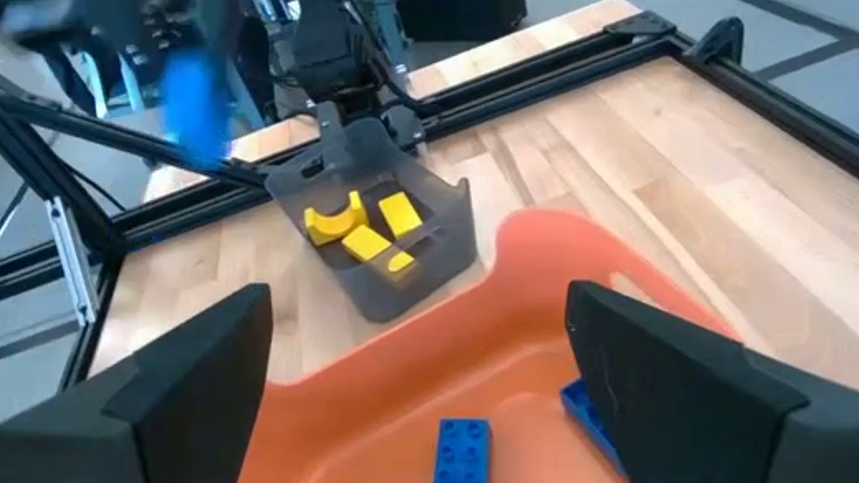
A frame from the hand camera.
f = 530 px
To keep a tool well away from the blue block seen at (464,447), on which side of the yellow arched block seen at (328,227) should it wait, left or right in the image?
Left
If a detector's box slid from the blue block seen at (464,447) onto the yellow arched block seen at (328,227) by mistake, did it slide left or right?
Left
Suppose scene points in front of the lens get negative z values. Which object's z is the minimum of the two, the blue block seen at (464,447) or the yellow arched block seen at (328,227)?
The yellow arched block
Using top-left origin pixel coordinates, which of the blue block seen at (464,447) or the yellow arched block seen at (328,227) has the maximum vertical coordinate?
The blue block
